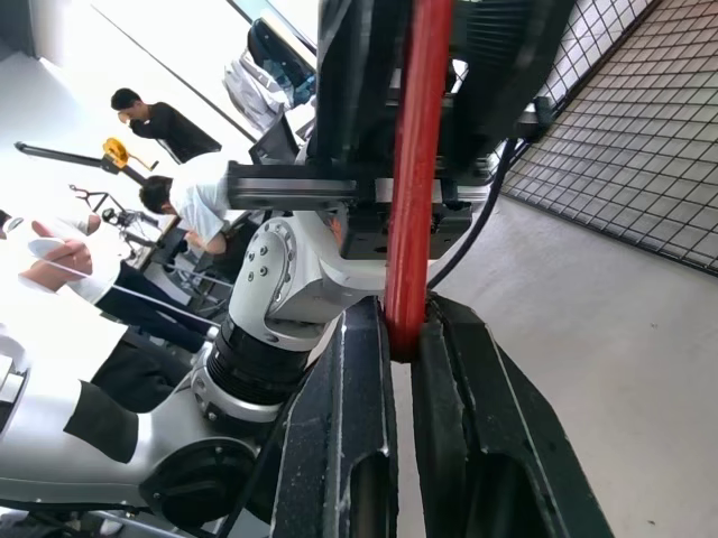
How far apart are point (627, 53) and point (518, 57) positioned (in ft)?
1.082

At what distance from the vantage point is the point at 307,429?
0.063 metres

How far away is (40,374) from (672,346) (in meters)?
0.318

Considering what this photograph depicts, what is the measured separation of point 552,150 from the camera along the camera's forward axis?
13.20 inches

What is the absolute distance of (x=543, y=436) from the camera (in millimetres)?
61

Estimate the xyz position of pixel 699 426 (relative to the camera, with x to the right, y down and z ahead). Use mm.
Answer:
(132, 61, 166)

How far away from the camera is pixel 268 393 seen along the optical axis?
262 mm

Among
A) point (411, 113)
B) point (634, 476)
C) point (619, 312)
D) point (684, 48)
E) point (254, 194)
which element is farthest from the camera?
point (684, 48)

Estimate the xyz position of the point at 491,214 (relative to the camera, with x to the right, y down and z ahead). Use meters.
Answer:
(0.111, -0.042, 0.351)

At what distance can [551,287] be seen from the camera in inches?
10.33

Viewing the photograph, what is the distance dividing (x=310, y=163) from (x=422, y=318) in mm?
60

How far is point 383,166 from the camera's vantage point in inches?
4.65

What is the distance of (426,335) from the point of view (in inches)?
3.04

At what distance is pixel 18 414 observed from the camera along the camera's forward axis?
0.726 feet

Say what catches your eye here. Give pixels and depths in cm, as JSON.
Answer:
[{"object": "red bottle opener", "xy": [417, 167], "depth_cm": 7.5}]

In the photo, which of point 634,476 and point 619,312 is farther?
point 619,312

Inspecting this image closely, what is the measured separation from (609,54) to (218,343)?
0.360 metres

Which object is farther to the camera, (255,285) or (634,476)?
(255,285)
